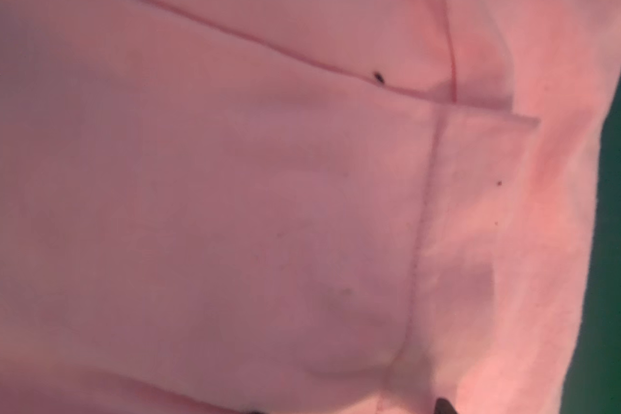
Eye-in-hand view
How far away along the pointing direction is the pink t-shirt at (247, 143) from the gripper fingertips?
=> 17 millimeters
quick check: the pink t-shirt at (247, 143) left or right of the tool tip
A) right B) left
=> B
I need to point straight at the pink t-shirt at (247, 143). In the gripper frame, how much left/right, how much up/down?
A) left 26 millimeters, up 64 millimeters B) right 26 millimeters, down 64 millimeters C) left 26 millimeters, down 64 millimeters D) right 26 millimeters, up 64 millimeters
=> A
